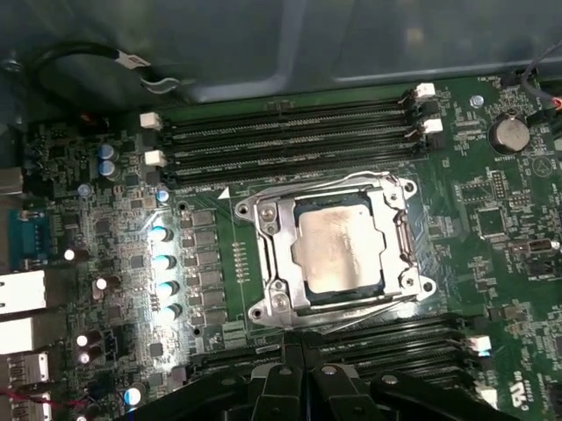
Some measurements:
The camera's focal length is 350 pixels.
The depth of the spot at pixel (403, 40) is 0.17 m.
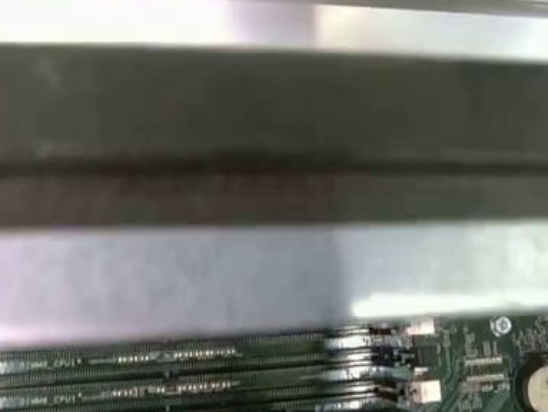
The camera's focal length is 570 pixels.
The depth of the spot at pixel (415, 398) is 0.18 m.
